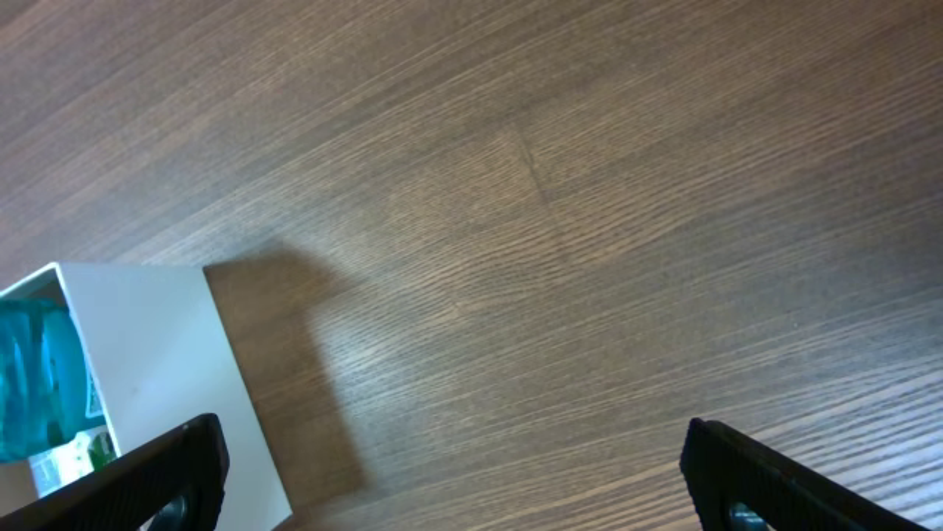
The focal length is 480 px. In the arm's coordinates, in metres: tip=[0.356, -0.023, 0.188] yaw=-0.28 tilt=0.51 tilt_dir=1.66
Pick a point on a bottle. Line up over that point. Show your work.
Bottle: at (50, 407)
Where the gripper would land: (534, 337)
Error right in the picture: about -0.225 m
Error up in the picture: about -0.030 m
Picture right, in the arm's axes = (cos(yaw), sin(yaw)) = (cos(-0.28), sin(-0.28)) = (0.961, -0.276)
Picture up, in the arm's axes = (-sin(yaw), cos(yaw)) = (0.276, 0.961)
Move = error right * picture right + error up * picture up = -0.225 * (0.961, -0.276) + (-0.030) * (0.276, 0.961) = (-0.225, 0.033) m
New position = tip + move = (0.356, -0.023) + (-0.225, 0.033) = (0.131, 0.010) m
Distance to move = sqrt((-0.225)^2 + 0.033^2) = 0.227 m
Lined up to begin with (within 0.02 m)? 0.227 >= 0.02, so no
